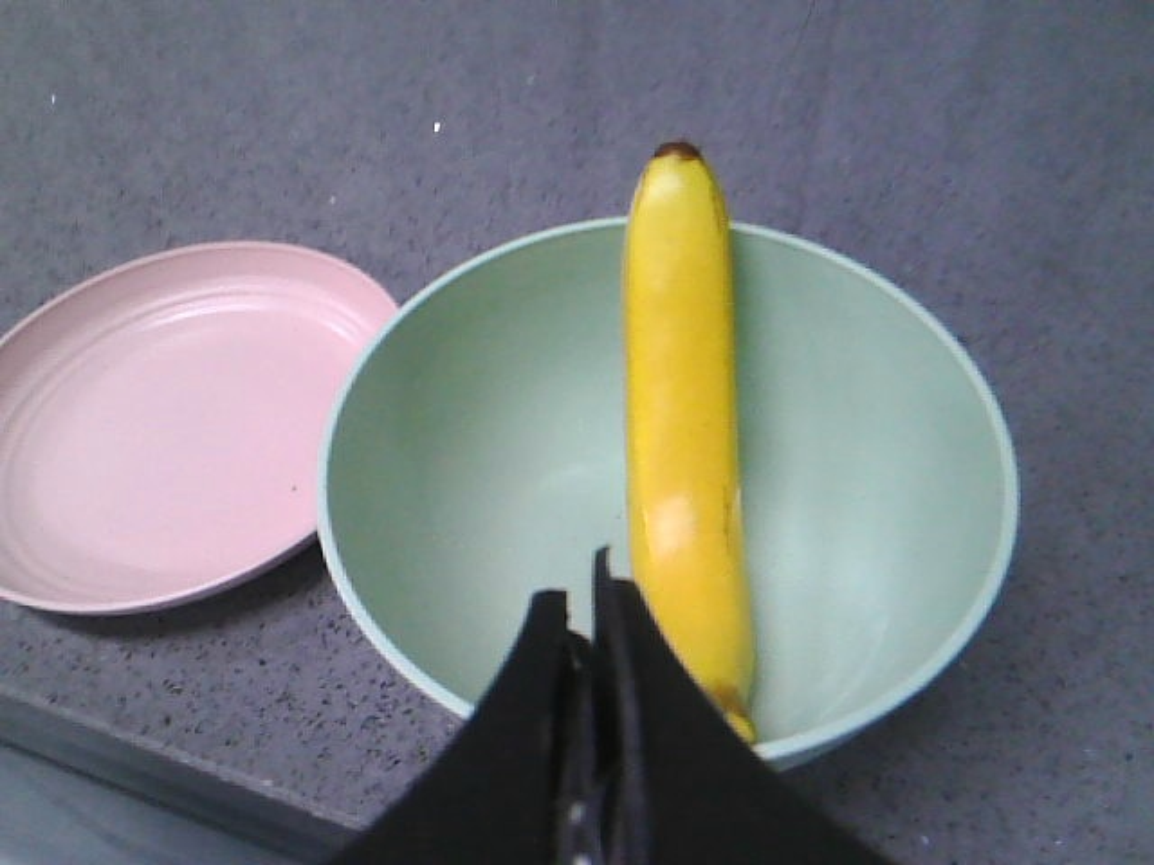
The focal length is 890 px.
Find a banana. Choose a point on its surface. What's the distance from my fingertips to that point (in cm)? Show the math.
Where the fingertips would meet: at (594, 655), depth: about 11.7 cm
Banana: at (682, 476), depth: about 29.4 cm
Ahead = object depth - fingertip depth = 29.4 - 11.7 = 17.7 cm
Right of the fingertips: about 3.4 cm
Down from the fingertips: about -1.0 cm
Straight-line distance = sqrt(ahead^2 + right^2 + down^2) = sqrt(17.7^2 + 3.4^2 + (-1.0)^2) = 18.1 cm
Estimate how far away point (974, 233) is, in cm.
45.9
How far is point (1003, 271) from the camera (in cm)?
44.0
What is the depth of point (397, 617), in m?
0.249
